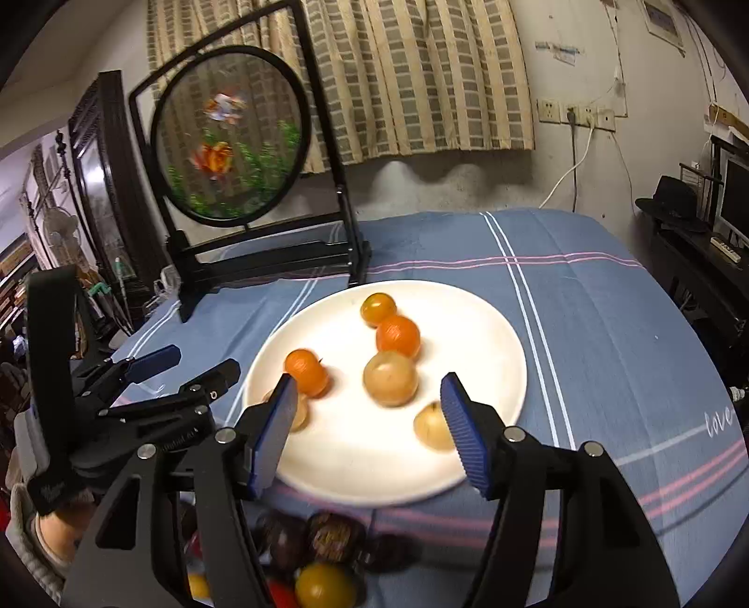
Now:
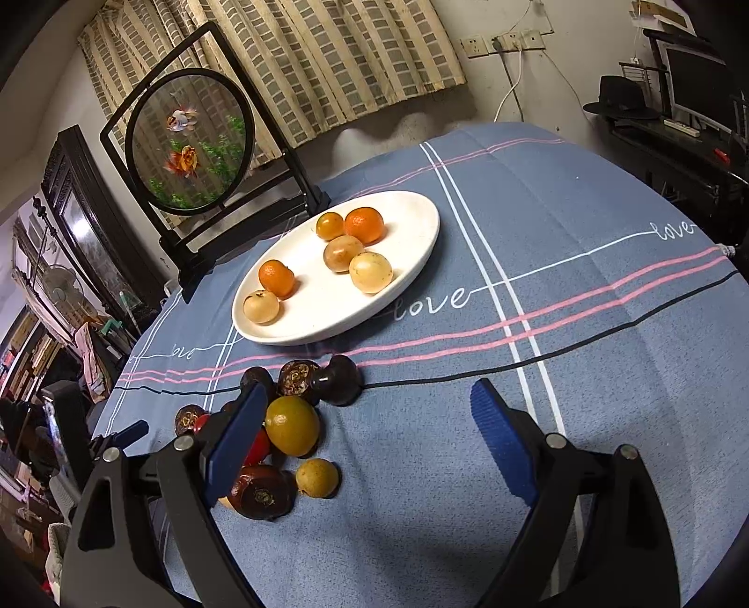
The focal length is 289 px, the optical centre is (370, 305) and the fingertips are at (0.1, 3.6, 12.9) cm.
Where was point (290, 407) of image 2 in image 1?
[328, 578]
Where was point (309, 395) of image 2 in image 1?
[348, 561]
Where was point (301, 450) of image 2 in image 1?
out of view
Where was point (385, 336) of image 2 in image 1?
[441, 505]
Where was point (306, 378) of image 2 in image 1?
[346, 543]
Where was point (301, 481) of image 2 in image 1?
out of view
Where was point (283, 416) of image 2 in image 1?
[319, 588]
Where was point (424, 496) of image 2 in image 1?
out of view
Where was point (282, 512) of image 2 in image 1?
out of view
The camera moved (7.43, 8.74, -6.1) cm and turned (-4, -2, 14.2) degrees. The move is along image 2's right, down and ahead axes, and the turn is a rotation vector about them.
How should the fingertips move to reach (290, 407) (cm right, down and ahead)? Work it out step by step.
Same point in image 1: (328, 578)
Lens distortion: too large to triangulate
Depth by eye ~ 17.5 cm
Right of the camera ~ -5.2 cm
Down from the camera ~ 6.6 cm
Offset = (right, down, depth) - fingertips = (-5.2, 6.6, 17.5) - (0.1, 3.6, 12.9) = (-5.3, 3.0, 4.6) cm
Between the fingers? no
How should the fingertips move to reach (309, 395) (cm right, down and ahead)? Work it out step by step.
Same point in image 1: (348, 561)
Lens distortion: too large to triangulate
Depth by eye ~ 19.9 cm
Right of the camera ~ -4.5 cm
Down from the camera ~ 6.5 cm
Offset = (right, down, depth) - fingertips = (-4.5, 6.5, 19.9) - (0.1, 3.6, 12.9) = (-4.6, 2.9, 7.0) cm
Between the fingers? no
